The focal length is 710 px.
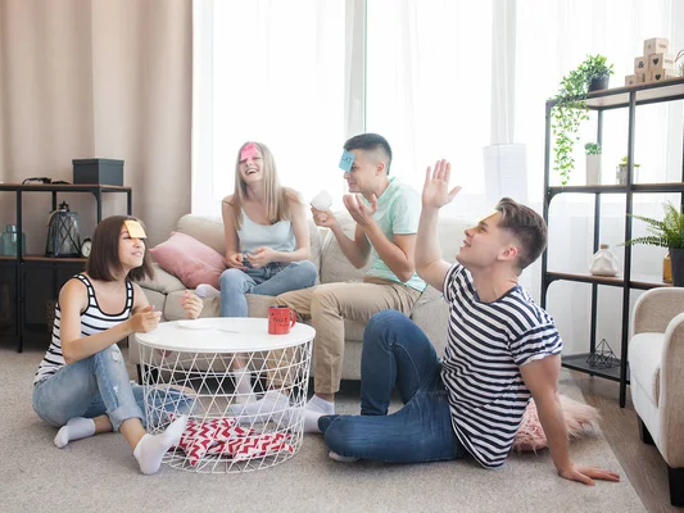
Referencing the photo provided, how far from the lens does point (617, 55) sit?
3501 mm

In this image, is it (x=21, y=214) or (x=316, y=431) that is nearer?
(x=316, y=431)

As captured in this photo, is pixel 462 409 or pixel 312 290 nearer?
pixel 462 409

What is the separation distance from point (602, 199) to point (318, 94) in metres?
1.62

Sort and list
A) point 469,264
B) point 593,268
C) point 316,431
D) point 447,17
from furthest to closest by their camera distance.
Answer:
point 447,17 → point 593,268 → point 316,431 → point 469,264

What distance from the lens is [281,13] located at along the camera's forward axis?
397cm

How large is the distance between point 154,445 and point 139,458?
0.08 metres

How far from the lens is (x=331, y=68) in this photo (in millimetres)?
3939

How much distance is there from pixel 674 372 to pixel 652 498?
0.37 m

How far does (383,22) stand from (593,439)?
2.49m

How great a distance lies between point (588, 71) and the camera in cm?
313

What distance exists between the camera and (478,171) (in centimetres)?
372

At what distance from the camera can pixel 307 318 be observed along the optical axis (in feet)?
9.25

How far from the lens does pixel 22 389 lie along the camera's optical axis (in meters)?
3.00

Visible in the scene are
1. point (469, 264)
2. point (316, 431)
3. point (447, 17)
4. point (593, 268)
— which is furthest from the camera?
point (447, 17)

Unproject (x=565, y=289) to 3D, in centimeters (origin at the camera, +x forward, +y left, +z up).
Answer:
(363, -114, -17)

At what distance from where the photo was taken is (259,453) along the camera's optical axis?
2.11 metres

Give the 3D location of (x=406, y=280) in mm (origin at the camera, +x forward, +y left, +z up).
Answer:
(2623, -238, -88)

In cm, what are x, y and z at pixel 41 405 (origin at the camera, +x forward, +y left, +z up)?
(227, 97, -48)

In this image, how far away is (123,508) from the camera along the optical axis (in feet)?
5.83

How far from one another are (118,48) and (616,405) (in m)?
3.32

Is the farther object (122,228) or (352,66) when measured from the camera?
(352,66)

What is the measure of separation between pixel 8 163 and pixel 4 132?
192mm
